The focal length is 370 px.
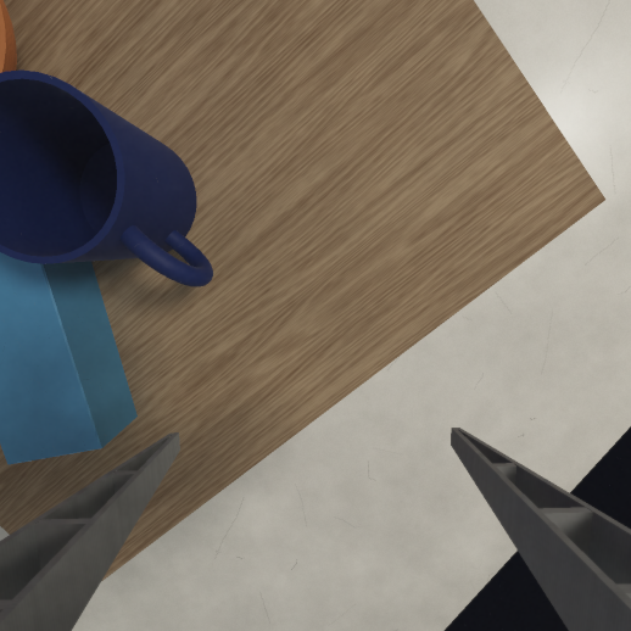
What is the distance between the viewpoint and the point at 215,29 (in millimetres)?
211

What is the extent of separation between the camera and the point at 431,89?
0.700 feet

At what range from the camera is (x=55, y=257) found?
15.4 cm

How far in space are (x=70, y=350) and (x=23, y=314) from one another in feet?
0.098

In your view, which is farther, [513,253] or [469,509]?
[469,509]

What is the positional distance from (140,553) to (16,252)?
0.779 feet

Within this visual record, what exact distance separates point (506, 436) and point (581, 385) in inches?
2.36

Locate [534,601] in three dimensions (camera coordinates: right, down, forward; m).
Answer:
(0.246, 0.321, 0.413)

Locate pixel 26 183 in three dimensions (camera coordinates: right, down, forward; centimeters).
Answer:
(-14.4, -6.6, 18.6)

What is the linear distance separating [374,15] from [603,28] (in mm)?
130

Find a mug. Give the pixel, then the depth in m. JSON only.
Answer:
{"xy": [74, 182], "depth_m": 0.220}

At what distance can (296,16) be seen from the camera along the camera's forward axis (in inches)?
8.21

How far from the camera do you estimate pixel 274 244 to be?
0.232 m

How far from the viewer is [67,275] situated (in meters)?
0.213

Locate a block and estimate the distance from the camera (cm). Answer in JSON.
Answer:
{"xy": [48, 358], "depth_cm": 20.5}

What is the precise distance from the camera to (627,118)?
21.4 cm

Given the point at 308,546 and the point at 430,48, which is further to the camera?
the point at 308,546

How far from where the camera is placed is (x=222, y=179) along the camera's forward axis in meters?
0.226

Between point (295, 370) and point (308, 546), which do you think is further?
point (308, 546)
